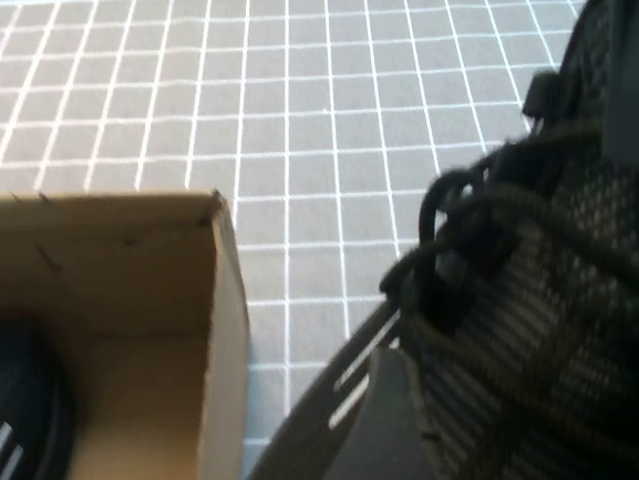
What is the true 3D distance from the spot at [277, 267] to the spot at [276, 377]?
8 cm.
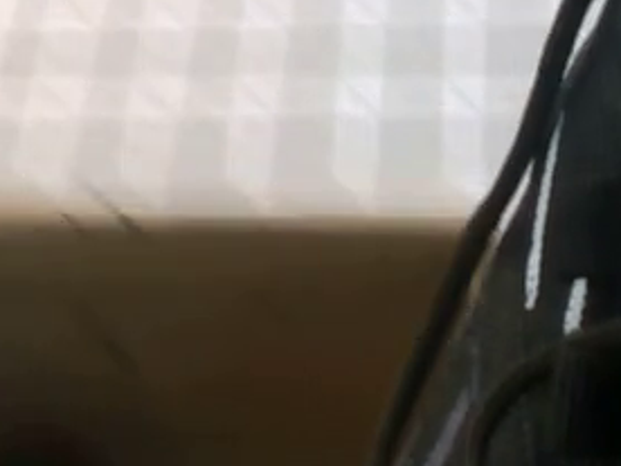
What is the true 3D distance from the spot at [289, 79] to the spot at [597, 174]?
40 cm.
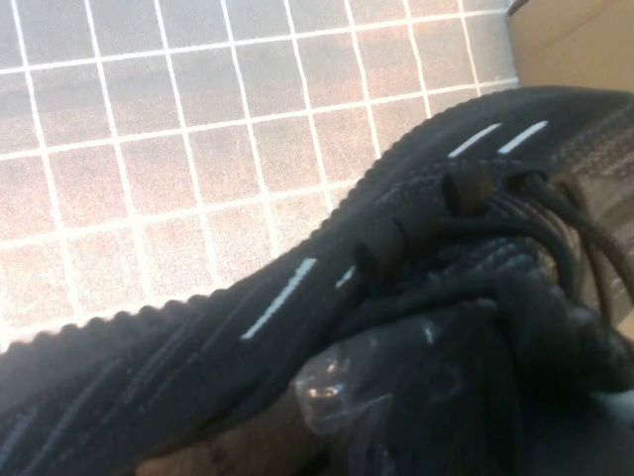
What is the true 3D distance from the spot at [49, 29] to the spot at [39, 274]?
14 cm.
